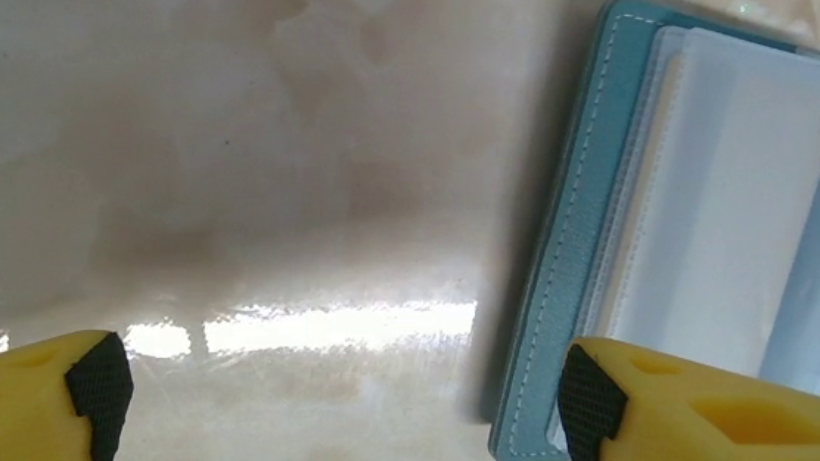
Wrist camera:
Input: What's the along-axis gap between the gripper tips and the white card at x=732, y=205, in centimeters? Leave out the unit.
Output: 4.9
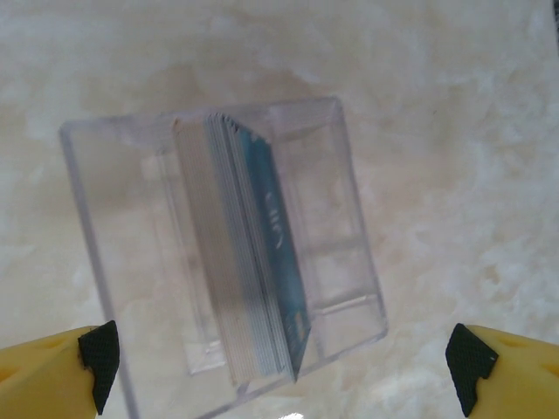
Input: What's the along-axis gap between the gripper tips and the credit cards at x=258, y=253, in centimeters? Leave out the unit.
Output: 2.3
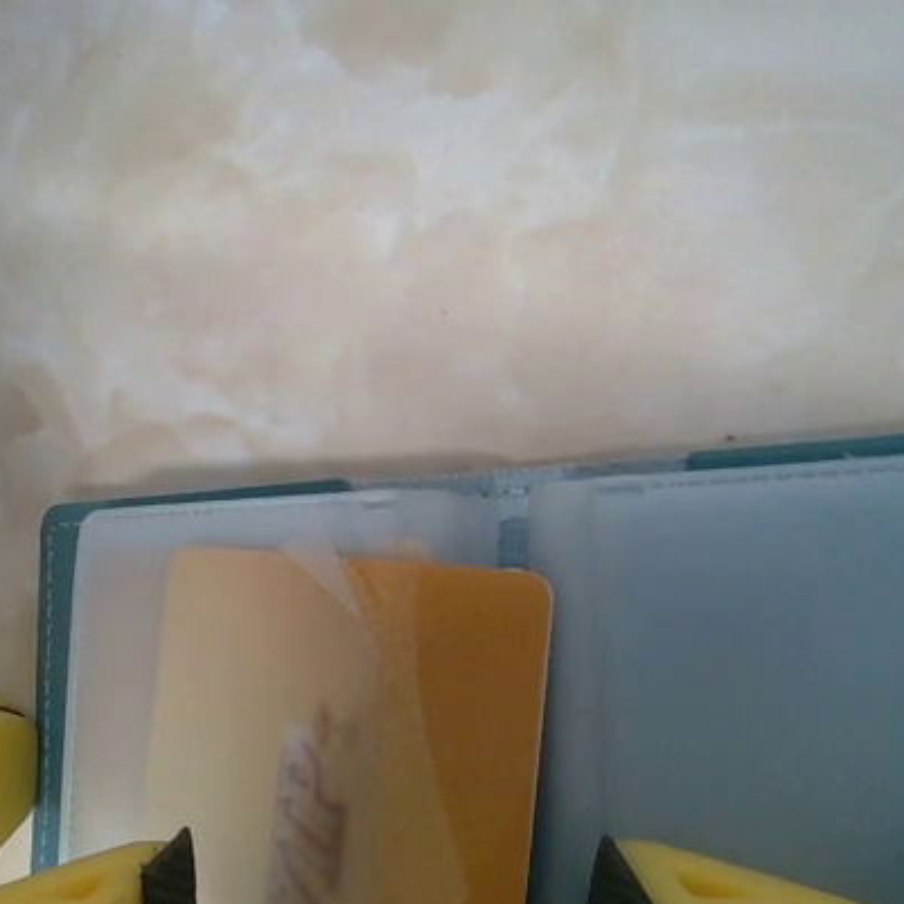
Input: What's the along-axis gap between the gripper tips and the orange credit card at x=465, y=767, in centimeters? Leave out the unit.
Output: 0.8
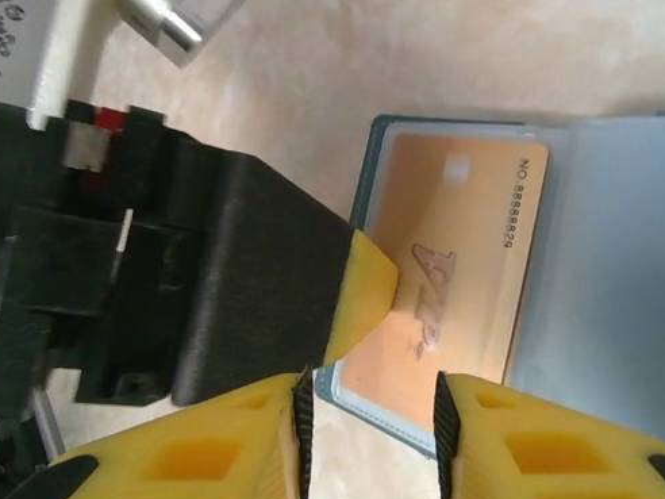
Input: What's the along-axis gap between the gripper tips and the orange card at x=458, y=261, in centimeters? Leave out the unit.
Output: 6.4
